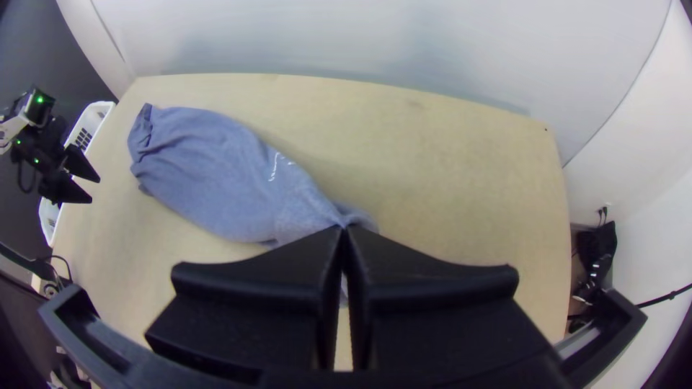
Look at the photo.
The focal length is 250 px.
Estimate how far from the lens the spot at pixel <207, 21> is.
Its depth is about 518 mm.
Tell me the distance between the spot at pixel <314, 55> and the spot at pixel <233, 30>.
I'd say 237 mm.
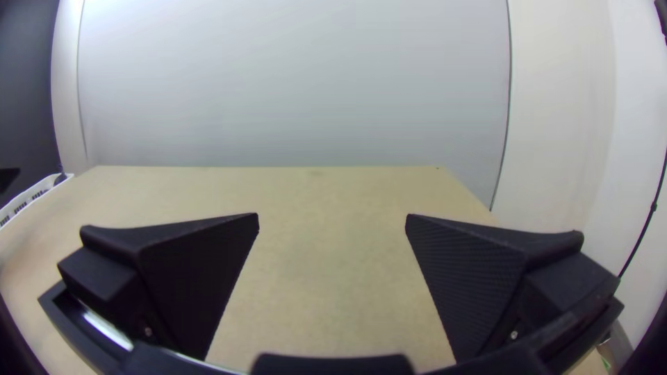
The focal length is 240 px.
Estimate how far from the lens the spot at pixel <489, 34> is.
Its depth is about 547 mm.
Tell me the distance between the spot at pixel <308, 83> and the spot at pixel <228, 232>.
I'd say 595 mm.
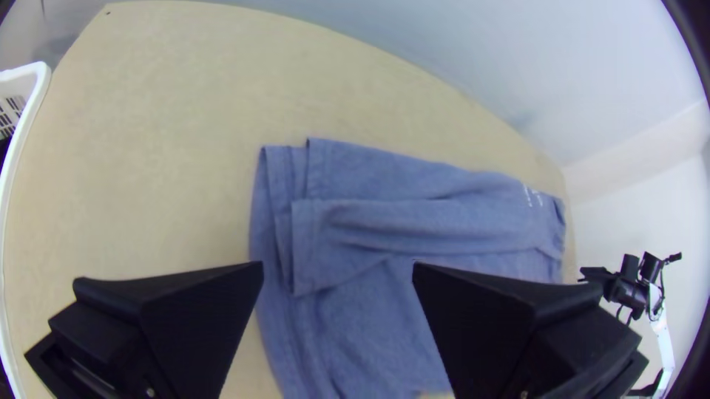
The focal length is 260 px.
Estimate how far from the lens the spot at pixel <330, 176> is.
Its depth is about 210 mm.
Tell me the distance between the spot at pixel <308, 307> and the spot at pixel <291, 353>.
I'd say 39 mm.
